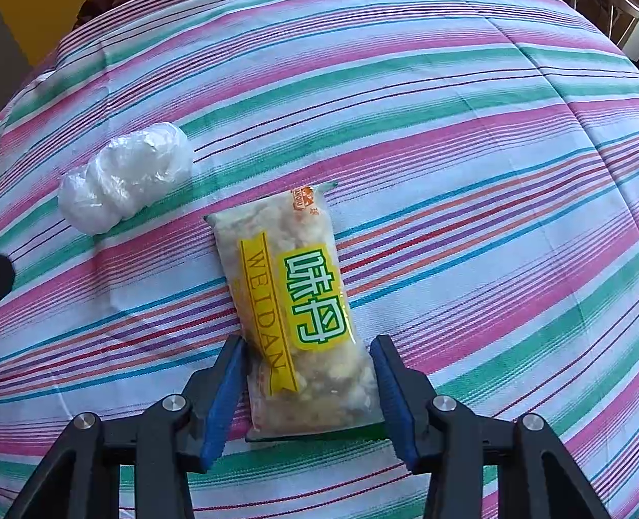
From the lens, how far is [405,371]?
9.4 cm

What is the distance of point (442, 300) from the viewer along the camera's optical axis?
5.03 inches

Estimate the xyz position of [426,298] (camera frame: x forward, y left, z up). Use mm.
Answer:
(129, -46, -17)

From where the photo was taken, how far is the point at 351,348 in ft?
0.33

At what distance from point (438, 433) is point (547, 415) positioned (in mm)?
89

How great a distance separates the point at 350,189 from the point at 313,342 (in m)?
0.08

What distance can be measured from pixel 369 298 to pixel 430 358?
36 millimetres

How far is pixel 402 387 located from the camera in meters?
0.09

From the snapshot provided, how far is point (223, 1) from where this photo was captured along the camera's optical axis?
207mm

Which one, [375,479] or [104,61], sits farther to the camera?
[104,61]

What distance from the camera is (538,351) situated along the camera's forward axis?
0.12 meters

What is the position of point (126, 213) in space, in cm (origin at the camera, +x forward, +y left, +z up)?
(13.5, 9.7, 2.3)

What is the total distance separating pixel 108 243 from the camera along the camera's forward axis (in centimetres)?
14.7

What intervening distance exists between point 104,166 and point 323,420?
0.476ft

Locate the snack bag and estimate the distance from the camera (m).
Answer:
(300, 300), 0.104 m

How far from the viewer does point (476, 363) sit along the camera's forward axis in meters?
0.12

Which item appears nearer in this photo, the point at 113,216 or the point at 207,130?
the point at 113,216

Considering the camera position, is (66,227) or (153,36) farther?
(153,36)
